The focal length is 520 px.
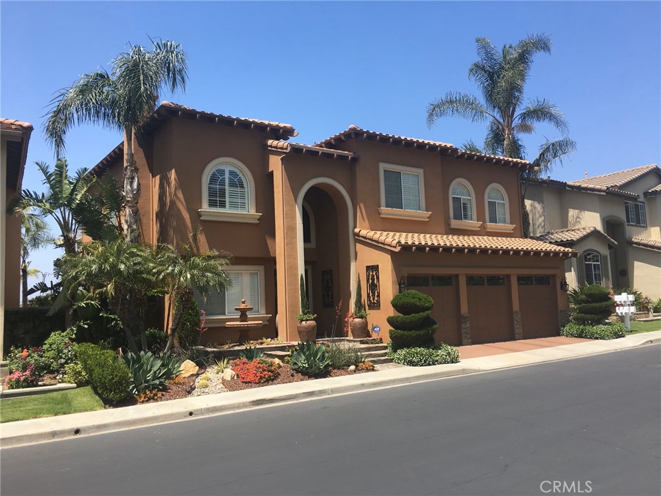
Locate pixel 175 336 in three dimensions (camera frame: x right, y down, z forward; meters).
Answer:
(-4.49, 2.58, 15.01)

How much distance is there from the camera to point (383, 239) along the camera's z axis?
16.9 m

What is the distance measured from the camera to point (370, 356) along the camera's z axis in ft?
51.0

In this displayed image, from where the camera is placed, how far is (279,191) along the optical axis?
56.2 feet

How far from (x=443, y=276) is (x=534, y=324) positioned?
219 inches

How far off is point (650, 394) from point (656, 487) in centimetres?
514

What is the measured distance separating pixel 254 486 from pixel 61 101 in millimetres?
13832

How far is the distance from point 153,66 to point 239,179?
4350 millimetres

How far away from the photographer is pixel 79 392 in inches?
451

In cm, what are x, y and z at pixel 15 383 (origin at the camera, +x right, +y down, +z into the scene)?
(-711, 306, 1166)

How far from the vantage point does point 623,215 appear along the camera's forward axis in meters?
30.0

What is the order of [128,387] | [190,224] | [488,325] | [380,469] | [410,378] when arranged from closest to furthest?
1. [380,469]
2. [128,387]
3. [410,378]
4. [190,224]
5. [488,325]

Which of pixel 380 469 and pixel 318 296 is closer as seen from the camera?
pixel 380 469

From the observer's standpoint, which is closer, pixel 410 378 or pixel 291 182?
pixel 410 378

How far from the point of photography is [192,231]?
53.0 feet

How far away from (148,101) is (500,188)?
614 inches

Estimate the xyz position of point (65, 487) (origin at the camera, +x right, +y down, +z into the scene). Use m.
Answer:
(-2.99, 2.70, 5.83)

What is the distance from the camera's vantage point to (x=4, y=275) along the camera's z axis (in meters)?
13.1

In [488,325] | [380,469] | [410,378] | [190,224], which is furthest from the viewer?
[488,325]

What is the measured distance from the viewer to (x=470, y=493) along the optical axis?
5.25m

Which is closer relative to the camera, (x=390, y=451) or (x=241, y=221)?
(x=390, y=451)

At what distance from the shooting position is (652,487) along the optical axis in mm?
5402

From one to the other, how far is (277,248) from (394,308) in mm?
4359
